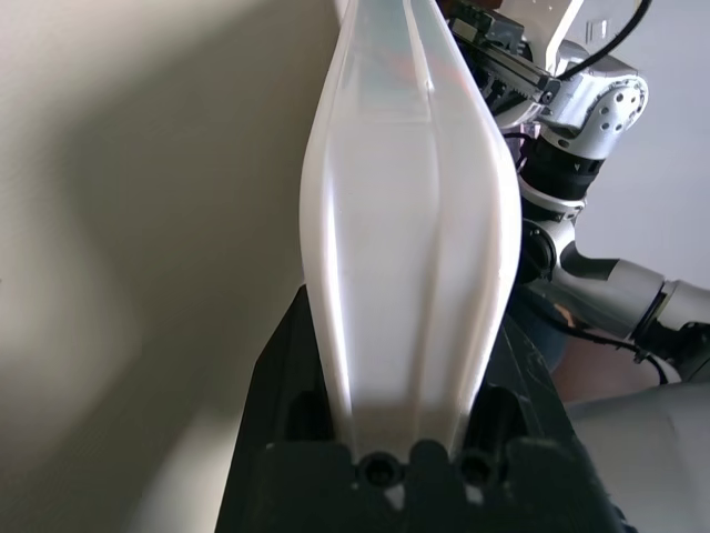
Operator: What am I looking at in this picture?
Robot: A glossy white, tapered piece rises from a black mount in the foreground, with a jointed silver and black robot arm on the right and a plain pale surface on the left.
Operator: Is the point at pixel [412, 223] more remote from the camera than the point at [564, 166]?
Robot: no
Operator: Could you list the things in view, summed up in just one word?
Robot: Robotics
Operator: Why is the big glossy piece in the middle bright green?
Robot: It isn't green; it's a milky white.
